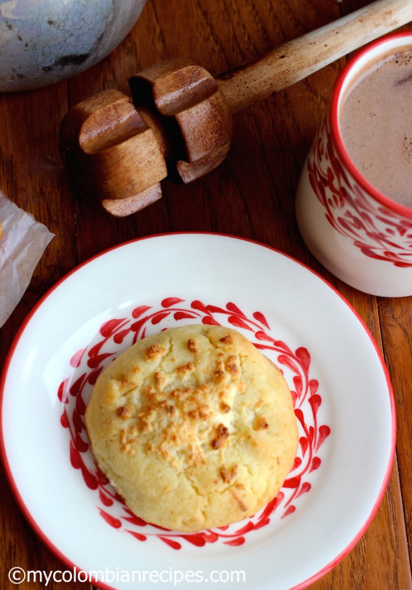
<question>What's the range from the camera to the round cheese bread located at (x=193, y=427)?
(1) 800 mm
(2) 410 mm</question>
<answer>(2) 410 mm</answer>
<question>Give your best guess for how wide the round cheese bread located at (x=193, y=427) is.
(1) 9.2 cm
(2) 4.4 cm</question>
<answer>(1) 9.2 cm</answer>
